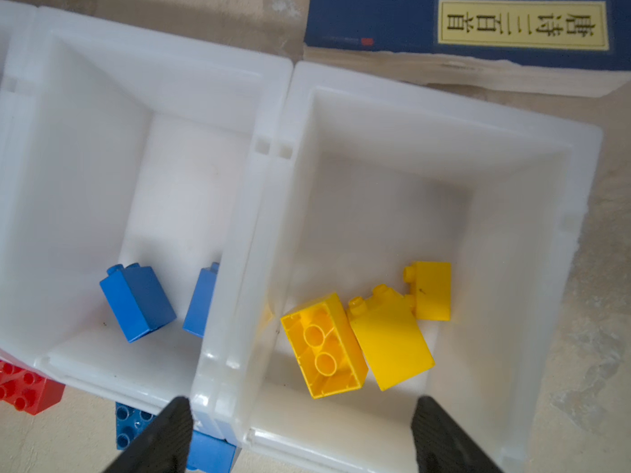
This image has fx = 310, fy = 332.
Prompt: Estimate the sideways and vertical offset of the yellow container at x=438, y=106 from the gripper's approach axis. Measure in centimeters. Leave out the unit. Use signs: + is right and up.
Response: (5.5, 7.9)

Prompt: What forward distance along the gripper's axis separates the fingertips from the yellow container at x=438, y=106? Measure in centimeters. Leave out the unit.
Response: 6.8

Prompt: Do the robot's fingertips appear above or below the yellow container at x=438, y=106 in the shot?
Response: below

